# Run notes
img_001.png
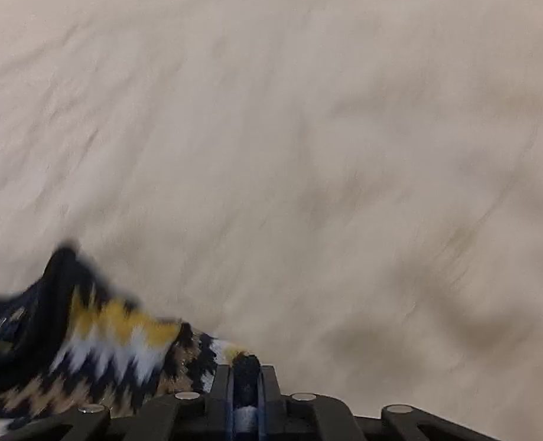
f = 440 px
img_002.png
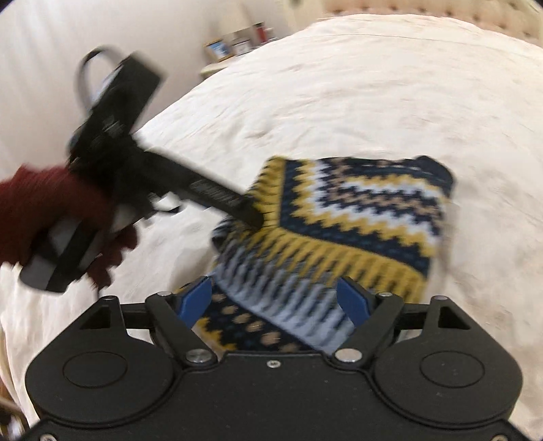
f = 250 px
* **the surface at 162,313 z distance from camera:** 8 centimetres
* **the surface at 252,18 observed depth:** 120 centimetres
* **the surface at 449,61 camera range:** 49 centimetres
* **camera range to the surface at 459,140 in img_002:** 30 centimetres
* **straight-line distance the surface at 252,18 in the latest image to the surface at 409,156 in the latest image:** 150 centimetres
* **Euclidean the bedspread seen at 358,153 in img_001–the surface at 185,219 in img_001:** 10 centimetres
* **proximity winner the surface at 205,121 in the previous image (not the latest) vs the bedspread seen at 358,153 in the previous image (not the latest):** The bedspread seen at 358,153 in the previous image (not the latest)
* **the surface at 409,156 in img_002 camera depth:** 30 centimetres
